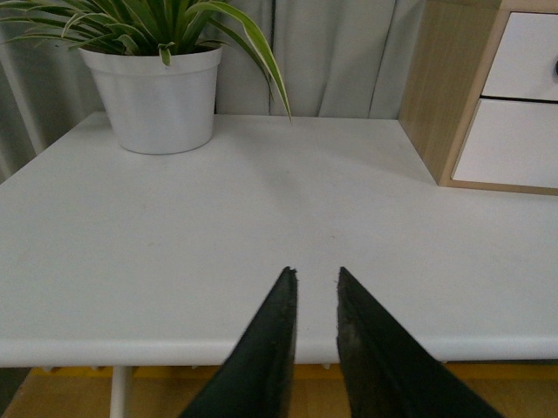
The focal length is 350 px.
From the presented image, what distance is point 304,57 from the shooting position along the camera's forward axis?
58.0 cm

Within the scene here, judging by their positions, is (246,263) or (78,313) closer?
(78,313)

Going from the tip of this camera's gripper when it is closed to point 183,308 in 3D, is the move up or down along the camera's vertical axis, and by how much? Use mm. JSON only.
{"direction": "down", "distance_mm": 54}

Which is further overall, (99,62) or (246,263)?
(99,62)

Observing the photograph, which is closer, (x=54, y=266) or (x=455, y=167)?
(x=54, y=266)

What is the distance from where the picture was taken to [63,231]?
1.124 ft

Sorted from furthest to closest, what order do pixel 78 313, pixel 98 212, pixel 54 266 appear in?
1. pixel 98 212
2. pixel 54 266
3. pixel 78 313

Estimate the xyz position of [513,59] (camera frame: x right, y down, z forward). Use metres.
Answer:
(0.236, -0.155, 0.346)

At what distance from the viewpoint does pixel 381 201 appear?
1.348 feet

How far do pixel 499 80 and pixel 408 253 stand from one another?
208 mm

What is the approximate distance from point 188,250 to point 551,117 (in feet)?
1.346

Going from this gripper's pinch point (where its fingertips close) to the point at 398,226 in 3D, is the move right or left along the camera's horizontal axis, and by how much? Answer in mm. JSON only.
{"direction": "right", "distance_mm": 117}

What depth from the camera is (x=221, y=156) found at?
0.495 metres

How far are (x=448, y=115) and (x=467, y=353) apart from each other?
0.293m

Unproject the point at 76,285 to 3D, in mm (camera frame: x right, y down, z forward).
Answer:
(-166, 59, 283)

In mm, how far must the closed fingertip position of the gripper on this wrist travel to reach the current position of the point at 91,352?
209

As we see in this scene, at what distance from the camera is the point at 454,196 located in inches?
16.66

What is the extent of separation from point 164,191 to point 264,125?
25.1 centimetres

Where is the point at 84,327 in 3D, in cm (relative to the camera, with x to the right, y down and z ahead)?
(-14.1, 8.2, 25.0)

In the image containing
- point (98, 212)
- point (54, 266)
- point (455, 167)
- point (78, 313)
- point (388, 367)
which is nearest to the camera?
point (388, 367)

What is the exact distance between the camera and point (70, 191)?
0.405 metres

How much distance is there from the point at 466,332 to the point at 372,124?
450 mm

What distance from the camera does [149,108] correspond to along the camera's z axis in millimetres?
436

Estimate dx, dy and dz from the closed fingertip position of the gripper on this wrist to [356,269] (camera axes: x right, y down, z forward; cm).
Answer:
(5.9, 3.2, 21.1)

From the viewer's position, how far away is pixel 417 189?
43.6cm

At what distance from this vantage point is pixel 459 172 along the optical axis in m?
0.424

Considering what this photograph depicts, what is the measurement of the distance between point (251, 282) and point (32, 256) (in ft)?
0.659
